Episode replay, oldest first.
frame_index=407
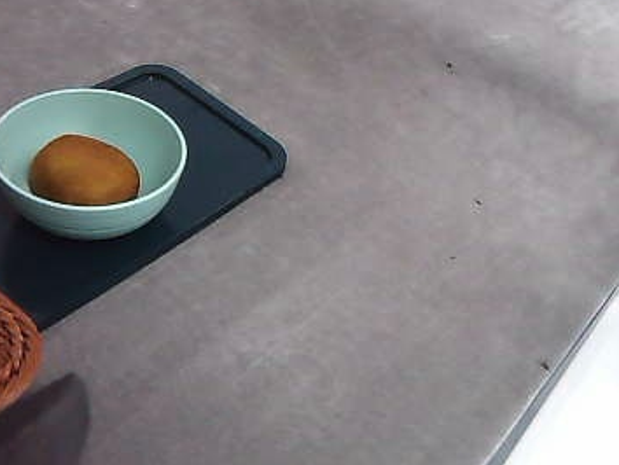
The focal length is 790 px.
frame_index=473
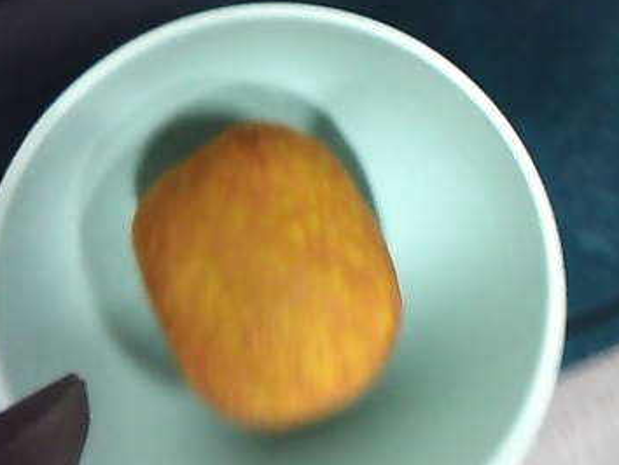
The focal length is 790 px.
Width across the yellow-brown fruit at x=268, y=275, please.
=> Roughly 5.6 cm.
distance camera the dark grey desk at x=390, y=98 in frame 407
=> Roughly 74.0 cm.
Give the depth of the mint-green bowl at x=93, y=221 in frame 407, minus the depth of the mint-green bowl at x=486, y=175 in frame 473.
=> 30.6 cm.
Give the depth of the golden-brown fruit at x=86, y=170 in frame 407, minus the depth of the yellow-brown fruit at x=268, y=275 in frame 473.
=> 34.2 cm.
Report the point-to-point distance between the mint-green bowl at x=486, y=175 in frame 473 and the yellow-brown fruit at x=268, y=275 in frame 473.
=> Roughly 5.7 cm.
